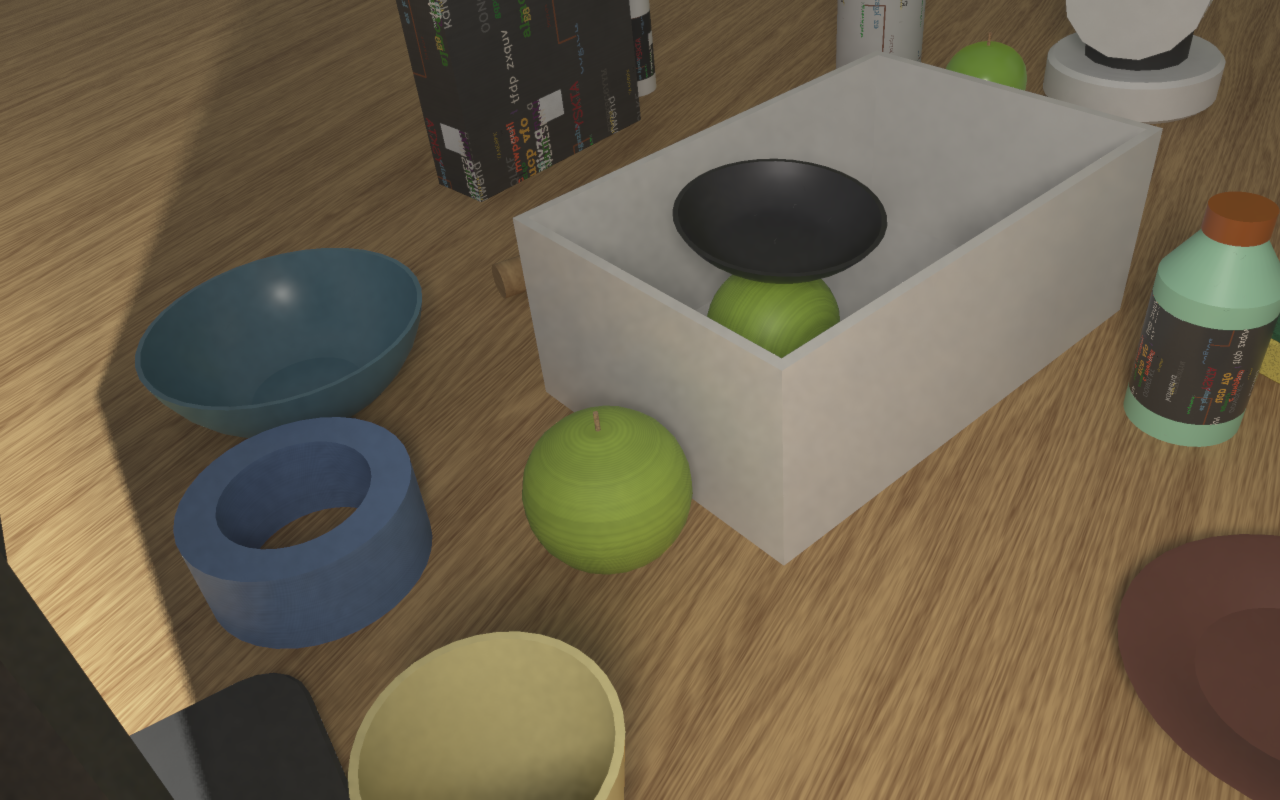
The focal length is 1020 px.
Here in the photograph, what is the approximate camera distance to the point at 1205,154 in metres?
0.783

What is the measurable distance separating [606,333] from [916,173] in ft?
0.976

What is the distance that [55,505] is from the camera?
23.17 inches

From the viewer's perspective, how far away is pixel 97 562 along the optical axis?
549 millimetres

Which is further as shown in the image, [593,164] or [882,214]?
[593,164]

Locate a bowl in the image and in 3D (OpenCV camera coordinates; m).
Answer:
(779, 220), at (0.080, -0.103, 0.590)

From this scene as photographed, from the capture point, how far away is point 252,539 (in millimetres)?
538

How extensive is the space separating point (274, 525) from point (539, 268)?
0.199 metres

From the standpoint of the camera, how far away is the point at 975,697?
1.426 ft

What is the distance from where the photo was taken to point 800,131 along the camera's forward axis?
66.7 cm

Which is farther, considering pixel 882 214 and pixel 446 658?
pixel 882 214

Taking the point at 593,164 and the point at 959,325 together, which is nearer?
the point at 959,325

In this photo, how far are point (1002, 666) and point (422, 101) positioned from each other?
611mm

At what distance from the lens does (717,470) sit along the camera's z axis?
0.509m

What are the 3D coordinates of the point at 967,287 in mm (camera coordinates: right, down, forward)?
(160, -55, 499)

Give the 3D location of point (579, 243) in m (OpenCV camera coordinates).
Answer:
(-0.035, -0.089, 0.585)

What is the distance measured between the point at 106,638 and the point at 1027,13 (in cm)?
99.6

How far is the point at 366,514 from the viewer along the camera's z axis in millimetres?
488
